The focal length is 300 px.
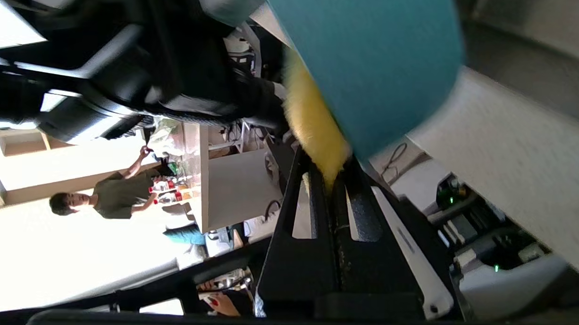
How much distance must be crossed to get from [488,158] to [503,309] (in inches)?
35.85

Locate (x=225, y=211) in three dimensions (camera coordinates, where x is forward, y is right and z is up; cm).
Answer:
(190.6, -40.0, -30.8)

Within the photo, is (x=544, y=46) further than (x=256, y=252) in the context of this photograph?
Yes

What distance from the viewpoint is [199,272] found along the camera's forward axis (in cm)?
25.4

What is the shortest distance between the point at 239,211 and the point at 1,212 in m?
2.68

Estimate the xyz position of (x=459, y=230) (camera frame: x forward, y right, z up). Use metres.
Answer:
(0.914, 0.523, -0.208)

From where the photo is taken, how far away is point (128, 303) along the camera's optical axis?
9.19 inches

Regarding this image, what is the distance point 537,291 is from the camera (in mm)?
845

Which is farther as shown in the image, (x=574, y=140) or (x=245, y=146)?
(x=245, y=146)

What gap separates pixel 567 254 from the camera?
26.1cm

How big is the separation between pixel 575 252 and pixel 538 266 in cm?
76.2

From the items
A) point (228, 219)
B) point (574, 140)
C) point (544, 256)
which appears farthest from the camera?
point (228, 219)

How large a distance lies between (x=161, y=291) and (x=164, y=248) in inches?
162.80

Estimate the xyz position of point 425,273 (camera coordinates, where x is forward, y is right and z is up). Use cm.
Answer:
(41.4, 18.9, -15.4)

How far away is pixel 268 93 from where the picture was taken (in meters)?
0.55

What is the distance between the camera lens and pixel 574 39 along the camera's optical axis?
14.66 inches

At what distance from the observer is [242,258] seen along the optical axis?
27.1cm

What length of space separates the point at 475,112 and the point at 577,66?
7.89 inches

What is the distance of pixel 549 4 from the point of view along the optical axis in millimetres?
387

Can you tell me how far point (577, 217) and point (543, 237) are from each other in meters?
0.03

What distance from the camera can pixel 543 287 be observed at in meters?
0.83

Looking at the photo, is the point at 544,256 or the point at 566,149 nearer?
the point at 566,149

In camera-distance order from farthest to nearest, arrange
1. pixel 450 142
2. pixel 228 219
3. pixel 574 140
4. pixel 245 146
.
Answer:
pixel 245 146 > pixel 228 219 > pixel 450 142 > pixel 574 140
